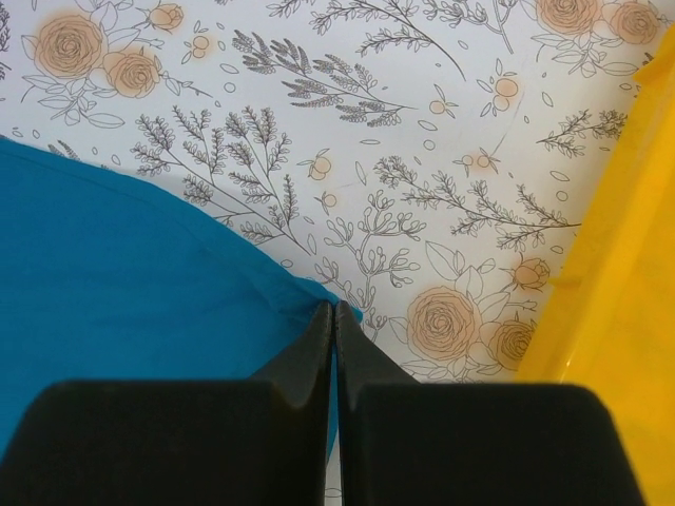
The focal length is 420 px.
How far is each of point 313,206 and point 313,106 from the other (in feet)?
0.186

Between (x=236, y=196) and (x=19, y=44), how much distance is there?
15.3cm

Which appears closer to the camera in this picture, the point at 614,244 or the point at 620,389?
the point at 614,244

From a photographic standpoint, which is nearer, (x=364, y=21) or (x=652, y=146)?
(x=652, y=146)

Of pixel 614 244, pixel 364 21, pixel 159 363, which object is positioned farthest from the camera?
pixel 364 21

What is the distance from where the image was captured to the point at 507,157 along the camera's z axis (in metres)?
0.230

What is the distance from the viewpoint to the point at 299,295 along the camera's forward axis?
0.213 meters

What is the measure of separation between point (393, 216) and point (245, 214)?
8.1 centimetres

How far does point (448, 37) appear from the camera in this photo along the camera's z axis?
23.8 cm

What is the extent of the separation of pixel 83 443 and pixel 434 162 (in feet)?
0.727

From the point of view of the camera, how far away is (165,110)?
0.230 meters

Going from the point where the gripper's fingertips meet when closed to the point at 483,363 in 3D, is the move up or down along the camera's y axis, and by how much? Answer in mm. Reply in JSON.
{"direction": "down", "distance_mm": 37}

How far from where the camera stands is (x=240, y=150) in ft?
0.750

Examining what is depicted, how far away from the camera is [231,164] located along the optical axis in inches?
8.96

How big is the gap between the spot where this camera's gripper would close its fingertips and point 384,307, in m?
0.077

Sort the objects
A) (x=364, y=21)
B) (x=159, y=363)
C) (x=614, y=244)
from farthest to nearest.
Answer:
(x=364, y=21)
(x=159, y=363)
(x=614, y=244)

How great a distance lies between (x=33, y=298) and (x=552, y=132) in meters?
0.298

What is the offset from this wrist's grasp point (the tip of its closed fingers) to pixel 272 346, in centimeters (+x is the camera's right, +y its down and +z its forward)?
(-3.3, 2.7, 6.7)

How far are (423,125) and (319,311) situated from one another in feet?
0.477

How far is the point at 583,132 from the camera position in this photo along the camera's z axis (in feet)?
0.763

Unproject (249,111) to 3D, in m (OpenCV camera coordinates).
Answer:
(-0.049, -0.082, 0.231)

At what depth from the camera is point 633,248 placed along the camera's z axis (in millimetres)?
162

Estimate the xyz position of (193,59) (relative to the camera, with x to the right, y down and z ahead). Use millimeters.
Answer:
(-82, -113, 234)

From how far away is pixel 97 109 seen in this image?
230mm

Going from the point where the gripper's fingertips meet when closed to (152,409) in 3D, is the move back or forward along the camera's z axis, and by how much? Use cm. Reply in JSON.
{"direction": "back", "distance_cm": 11.7}

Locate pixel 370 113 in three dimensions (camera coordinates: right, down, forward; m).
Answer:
(0.018, -0.081, 0.232)

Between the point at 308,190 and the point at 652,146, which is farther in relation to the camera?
the point at 308,190
